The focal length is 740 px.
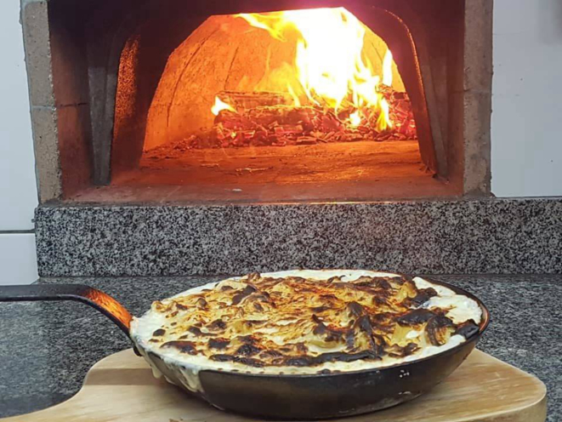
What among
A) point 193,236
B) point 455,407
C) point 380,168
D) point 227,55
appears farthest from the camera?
point 227,55

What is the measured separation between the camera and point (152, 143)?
301 cm

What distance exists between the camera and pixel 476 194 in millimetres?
2098

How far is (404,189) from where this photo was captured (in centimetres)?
221

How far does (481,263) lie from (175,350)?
4.28 feet

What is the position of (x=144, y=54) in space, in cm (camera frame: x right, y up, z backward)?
(-48, 55, -260)

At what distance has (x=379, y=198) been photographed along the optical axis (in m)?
2.13

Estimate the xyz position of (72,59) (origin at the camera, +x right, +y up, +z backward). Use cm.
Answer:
(-65, 47, -229)

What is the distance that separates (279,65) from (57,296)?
235 cm

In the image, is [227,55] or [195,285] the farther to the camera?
[227,55]

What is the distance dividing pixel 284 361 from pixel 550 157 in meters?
1.40

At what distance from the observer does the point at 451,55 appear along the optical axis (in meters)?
2.22

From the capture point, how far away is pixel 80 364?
4.95 ft

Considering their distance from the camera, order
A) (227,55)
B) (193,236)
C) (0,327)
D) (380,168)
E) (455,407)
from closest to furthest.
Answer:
(455,407)
(0,327)
(193,236)
(380,168)
(227,55)

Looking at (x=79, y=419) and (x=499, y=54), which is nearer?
(x=79, y=419)

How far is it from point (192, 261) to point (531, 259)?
972 millimetres

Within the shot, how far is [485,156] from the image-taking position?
2082mm

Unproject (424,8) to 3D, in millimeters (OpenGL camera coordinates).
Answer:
(449, 630, -2311)

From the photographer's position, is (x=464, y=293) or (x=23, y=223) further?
(x=23, y=223)

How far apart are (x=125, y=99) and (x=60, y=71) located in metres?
0.34

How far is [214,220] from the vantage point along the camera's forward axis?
214 centimetres

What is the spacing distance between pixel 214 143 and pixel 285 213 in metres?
1.14

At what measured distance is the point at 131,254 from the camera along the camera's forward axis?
218cm
